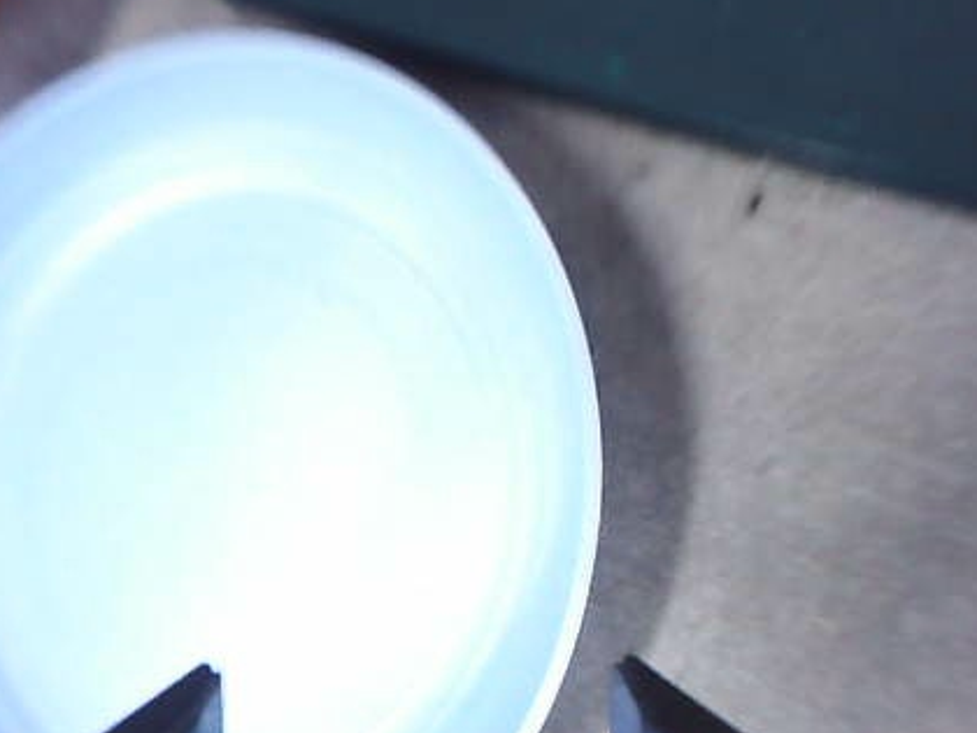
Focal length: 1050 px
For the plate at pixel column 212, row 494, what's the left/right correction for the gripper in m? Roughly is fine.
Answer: left by 0.05 m
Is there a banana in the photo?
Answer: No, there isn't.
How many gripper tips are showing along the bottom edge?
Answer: Two.
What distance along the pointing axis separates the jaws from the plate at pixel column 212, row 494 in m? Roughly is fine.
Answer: 0.13 m
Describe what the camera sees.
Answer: A pale, round dish, brightly lit and partly cut off by the left edge, sits on a greyish-beige surface and casts a shadow to its right. A dark, greenish-blue object runs across the top right. Two dark gripper tips poke in from the bottom.
